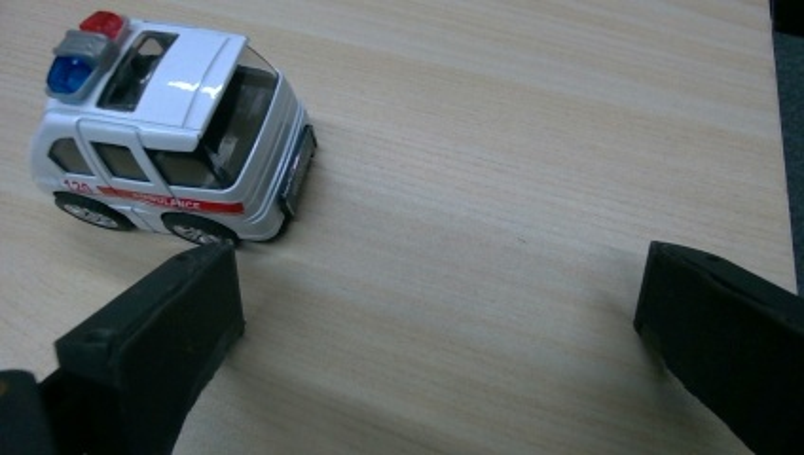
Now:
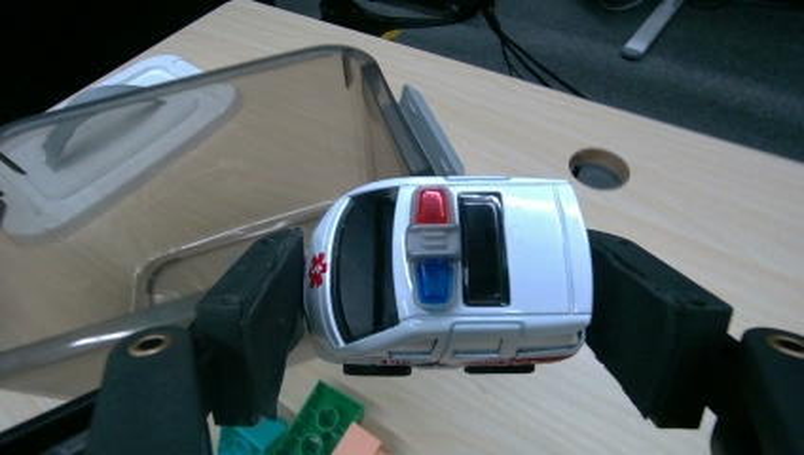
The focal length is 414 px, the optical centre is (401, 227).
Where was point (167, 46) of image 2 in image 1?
out of view
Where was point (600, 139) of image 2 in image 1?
out of view
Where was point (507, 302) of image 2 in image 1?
moved
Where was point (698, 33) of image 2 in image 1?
out of view
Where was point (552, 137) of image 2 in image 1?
out of view
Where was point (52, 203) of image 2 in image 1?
out of view
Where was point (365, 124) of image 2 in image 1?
out of view
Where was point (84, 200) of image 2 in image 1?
out of view
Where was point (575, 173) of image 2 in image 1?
out of view
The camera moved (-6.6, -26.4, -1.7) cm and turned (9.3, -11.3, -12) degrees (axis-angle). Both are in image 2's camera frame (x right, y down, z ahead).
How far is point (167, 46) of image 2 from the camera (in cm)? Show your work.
Same point in image 1: out of view, so can't triangulate
Depth by eye ≈ 52.8 cm
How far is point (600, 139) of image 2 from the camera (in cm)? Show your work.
Same point in image 1: out of view, so can't triangulate
Depth by eye ≈ 37.2 cm
